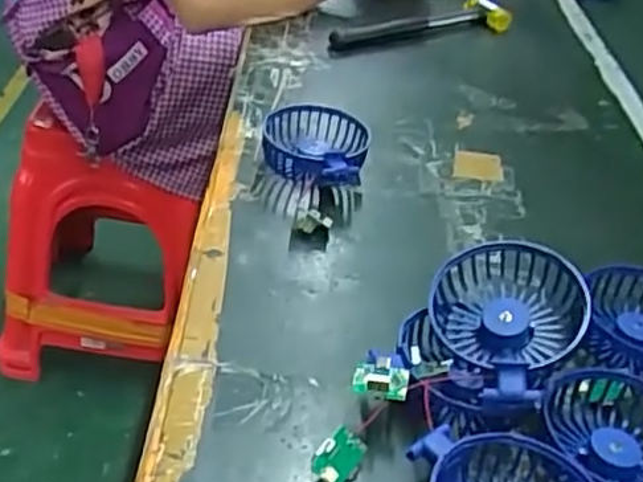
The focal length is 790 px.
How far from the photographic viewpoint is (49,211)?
1157mm

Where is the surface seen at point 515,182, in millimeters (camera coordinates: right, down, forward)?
(163, -49, 675)

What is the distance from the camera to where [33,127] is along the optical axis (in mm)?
1051

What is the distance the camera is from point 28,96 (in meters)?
1.916

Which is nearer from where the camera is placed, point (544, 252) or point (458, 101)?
point (544, 252)

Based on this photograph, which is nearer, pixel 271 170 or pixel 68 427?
pixel 271 170

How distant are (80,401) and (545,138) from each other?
86.9cm

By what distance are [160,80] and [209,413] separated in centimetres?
65.8

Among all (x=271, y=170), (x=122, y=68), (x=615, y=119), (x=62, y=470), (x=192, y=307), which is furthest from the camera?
(x=62, y=470)

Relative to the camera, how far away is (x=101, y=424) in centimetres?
121.9

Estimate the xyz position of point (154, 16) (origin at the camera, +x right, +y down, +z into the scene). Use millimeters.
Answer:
(-202, -271, 952)

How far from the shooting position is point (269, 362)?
48.0cm

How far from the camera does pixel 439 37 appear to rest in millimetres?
915

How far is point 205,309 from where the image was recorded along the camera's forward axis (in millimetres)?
505

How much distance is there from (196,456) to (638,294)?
1.064 ft

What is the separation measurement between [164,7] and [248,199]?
447 mm

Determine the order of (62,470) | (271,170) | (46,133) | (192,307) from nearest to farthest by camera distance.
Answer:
(192,307)
(271,170)
(46,133)
(62,470)

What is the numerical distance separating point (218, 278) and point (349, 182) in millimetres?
153

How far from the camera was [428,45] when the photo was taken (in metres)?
0.908

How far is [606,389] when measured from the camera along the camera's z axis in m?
0.471

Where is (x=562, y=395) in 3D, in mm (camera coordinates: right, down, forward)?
(143, 92, 474)

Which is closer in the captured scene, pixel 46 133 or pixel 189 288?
pixel 189 288

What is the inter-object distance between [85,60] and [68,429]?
0.592 meters
